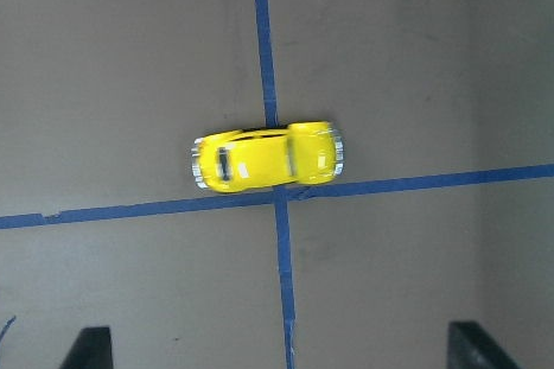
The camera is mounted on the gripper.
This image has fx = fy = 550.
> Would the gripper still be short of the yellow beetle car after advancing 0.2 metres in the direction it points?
yes
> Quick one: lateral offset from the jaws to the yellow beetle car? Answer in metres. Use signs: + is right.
-0.010
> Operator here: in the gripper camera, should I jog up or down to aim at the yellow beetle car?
up
